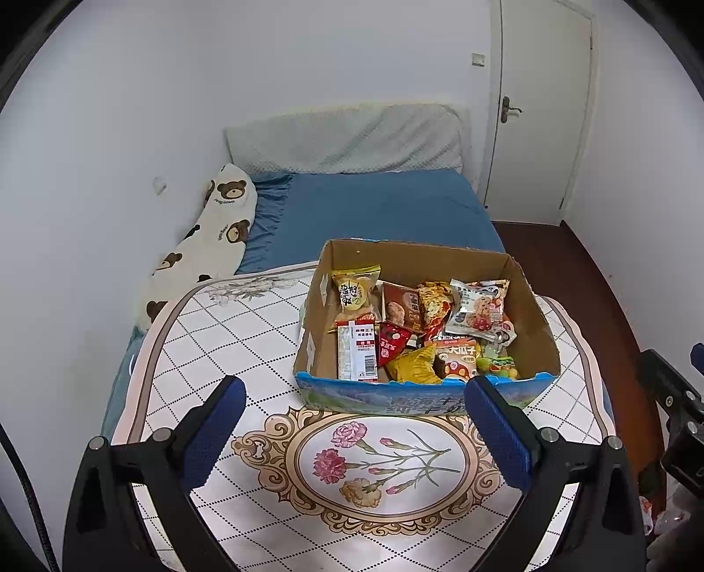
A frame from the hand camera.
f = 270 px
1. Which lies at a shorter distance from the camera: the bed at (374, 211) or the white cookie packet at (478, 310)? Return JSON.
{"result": "white cookie packet"}
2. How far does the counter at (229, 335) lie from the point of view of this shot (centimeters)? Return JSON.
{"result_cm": 41.3}
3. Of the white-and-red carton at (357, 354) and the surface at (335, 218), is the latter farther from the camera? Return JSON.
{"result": true}
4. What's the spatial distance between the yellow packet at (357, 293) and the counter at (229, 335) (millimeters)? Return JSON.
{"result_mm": 225}
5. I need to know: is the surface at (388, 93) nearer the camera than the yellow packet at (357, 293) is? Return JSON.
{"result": false}
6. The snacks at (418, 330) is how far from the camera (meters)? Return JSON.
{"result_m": 0.407}
